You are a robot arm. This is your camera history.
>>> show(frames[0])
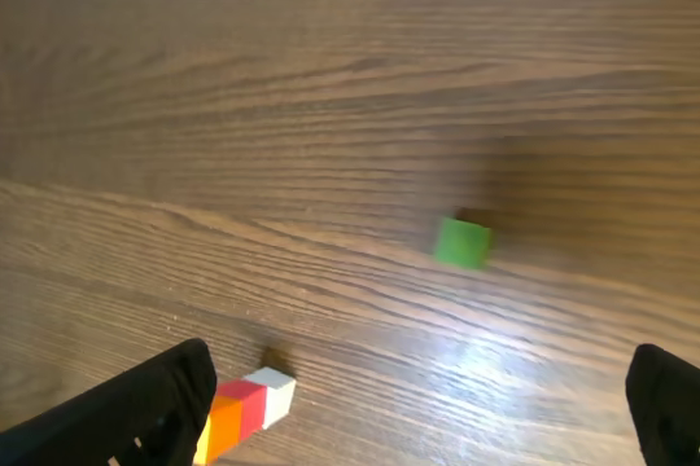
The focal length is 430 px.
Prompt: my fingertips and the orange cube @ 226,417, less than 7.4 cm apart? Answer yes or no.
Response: no

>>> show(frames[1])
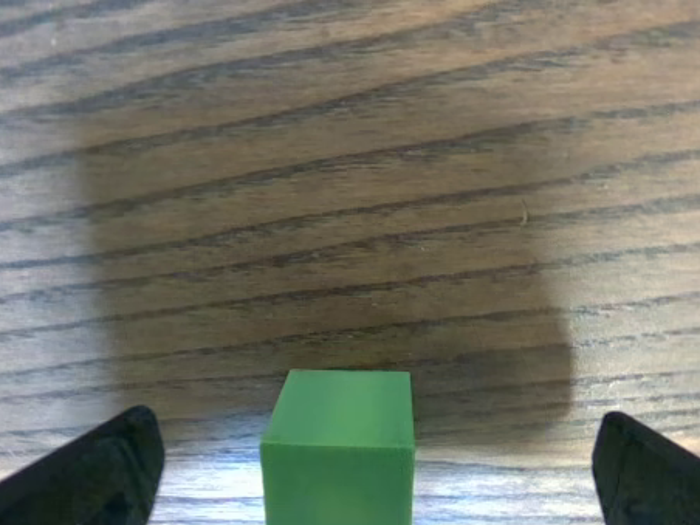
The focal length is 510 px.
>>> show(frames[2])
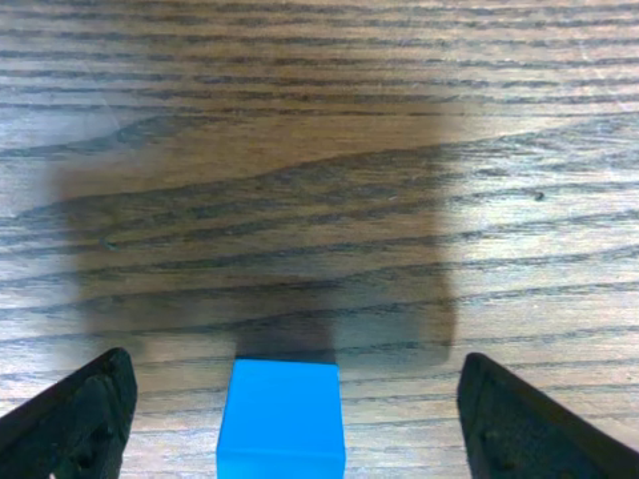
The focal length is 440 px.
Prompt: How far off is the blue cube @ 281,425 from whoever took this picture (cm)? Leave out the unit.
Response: 9.1

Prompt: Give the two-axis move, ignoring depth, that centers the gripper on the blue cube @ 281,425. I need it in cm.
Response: left by 0.2; down by 0.3

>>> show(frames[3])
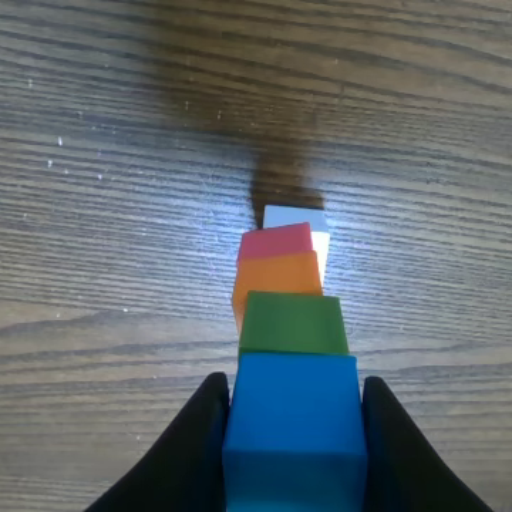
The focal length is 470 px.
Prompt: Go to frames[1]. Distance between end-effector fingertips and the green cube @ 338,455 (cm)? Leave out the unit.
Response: 1.6

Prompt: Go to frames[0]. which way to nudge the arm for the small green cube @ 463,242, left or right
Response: right

